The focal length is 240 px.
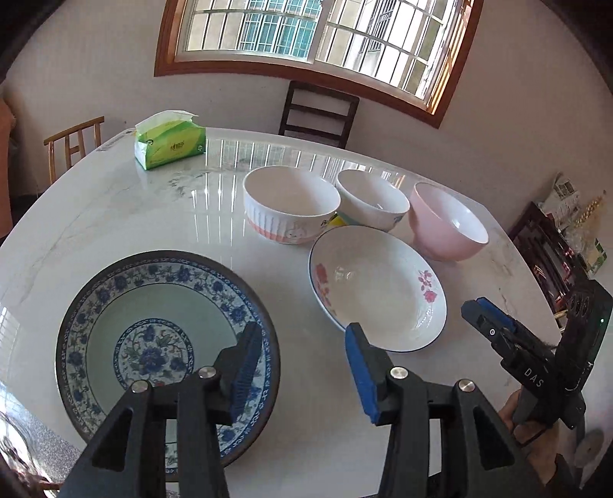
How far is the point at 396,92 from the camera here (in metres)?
0.940

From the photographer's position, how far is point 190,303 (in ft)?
0.621

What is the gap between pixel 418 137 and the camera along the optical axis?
41.70 inches

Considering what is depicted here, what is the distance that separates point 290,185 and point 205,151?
25.5cm

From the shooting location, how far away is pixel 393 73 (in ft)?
3.093

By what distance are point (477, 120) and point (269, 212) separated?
1.534 meters

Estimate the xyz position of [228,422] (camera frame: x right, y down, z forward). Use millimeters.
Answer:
(-24, 52, 62)

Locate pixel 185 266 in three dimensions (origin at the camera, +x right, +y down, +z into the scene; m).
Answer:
(-0.111, 0.002, 0.203)

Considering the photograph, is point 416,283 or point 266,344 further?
point 416,283

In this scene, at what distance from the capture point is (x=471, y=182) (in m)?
1.260

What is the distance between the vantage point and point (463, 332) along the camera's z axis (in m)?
0.254

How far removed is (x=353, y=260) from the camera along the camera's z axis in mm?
290

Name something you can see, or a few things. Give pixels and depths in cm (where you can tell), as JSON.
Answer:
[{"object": "dark chair", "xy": [318, 115], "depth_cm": 97.7}, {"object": "marble table", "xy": [115, 214], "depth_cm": 25.4}, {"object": "wooden chair", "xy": [68, 153]}, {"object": "ribbed rabbit bowl", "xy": [291, 203], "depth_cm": 31.5}, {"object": "white cartoon bowl", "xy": [374, 199], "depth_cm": 36.1}, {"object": "blue-patterned plate", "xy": [153, 330], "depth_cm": 16.4}]

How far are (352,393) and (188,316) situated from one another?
0.156m

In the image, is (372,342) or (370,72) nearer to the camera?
(372,342)

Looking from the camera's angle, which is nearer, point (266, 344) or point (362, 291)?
point (266, 344)

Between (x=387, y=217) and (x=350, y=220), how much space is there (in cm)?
5.1

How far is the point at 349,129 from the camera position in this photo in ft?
3.338
